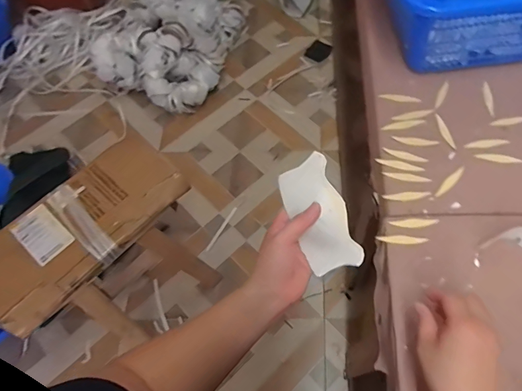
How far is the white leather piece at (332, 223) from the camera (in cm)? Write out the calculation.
Edge pixels: (312, 152), (358, 266)
Real span ≈ 14.3 cm
Span in the image = √((358 - 312)² + (266 - 152)²) = 123 px
Focal length ≈ 380 px
Depth = focal length · real span / span in the image = 380 · 14.3 / 123 = 44.2 cm
